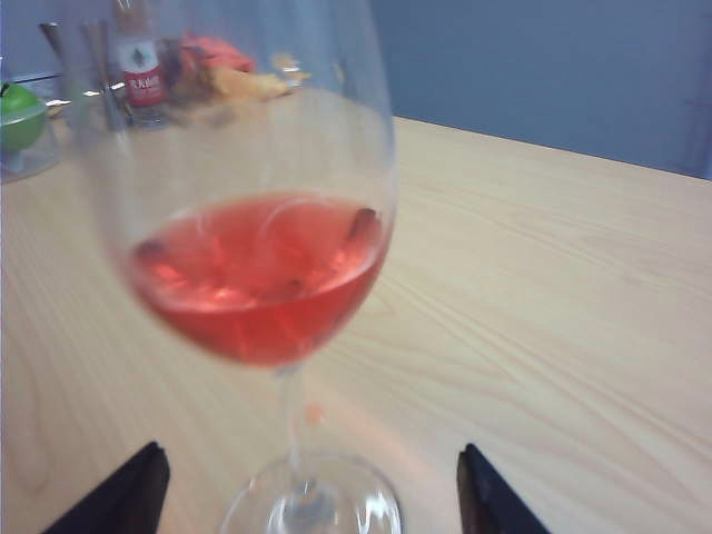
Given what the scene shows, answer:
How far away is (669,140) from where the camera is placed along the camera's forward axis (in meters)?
1.56

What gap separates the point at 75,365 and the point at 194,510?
0.14 m

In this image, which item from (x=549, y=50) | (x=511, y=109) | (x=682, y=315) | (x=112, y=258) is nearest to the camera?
(x=682, y=315)

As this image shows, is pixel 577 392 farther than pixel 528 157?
No

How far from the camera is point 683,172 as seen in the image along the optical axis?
5.135 ft

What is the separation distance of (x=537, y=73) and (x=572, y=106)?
0.557 ft

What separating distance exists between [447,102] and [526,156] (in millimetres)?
1630

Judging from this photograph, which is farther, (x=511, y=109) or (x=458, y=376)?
(x=511, y=109)

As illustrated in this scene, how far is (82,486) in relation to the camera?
229 millimetres

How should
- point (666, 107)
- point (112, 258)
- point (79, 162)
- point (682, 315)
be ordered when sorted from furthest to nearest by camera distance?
point (666, 107) → point (79, 162) → point (112, 258) → point (682, 315)

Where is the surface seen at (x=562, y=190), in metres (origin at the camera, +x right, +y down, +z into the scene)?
(0.194, -0.072, 0.492)

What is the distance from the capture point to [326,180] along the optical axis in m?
0.56

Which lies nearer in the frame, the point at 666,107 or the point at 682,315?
the point at 682,315

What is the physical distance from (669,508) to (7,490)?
0.938 ft

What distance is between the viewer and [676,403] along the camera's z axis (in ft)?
0.82

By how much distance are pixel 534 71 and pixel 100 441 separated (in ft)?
6.15

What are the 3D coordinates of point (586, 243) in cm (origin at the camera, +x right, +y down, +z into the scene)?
(17.6, -1.8, 39.9)

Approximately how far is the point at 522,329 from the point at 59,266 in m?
0.37

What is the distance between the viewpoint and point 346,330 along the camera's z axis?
31.9 centimetres

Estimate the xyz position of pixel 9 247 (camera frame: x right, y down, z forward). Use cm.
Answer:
(-31.7, -1.6, 45.5)

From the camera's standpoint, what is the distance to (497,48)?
185.7 cm

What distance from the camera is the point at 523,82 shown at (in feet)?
6.03

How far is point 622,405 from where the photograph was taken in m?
0.25
